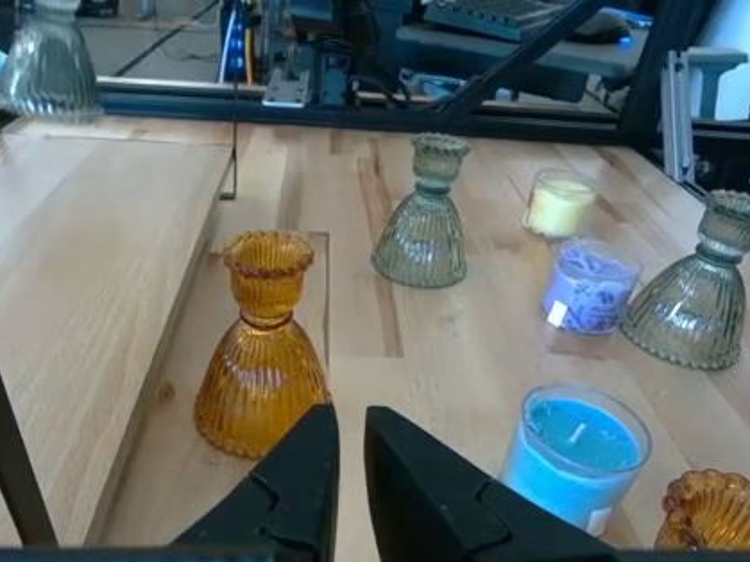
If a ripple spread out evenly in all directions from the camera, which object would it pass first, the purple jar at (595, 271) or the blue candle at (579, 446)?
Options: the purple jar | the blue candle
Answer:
the blue candle
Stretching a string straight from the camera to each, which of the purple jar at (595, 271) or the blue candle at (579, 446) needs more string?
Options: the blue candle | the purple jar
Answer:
the purple jar
